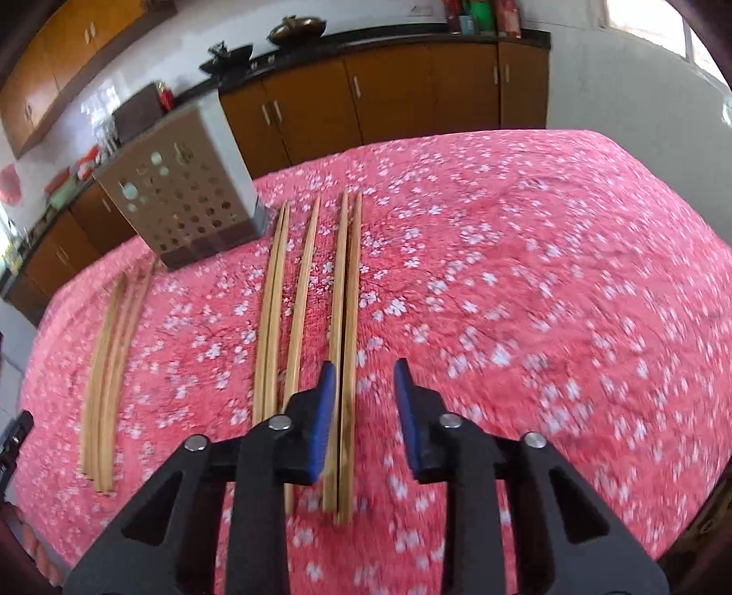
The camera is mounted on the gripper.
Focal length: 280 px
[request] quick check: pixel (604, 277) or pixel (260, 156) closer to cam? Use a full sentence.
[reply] Weighing pixel (604, 277) against pixel (260, 156) for camera distance, the nearer is pixel (604, 277).
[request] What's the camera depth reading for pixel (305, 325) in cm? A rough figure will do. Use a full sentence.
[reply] Pixel (305, 325) is at a depth of 18 centimetres.
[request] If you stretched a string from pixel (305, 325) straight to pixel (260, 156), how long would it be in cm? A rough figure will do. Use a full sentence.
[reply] Pixel (305, 325) and pixel (260, 156) are 135 centimetres apart.
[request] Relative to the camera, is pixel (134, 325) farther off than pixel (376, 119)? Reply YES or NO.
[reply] NO
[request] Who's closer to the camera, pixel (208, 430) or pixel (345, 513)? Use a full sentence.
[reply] Of pixel (208, 430) and pixel (345, 513), nearest the camera position is pixel (345, 513).
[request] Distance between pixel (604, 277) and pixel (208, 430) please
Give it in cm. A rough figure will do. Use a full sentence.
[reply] Pixel (604, 277) and pixel (208, 430) are 30 centimetres apart.
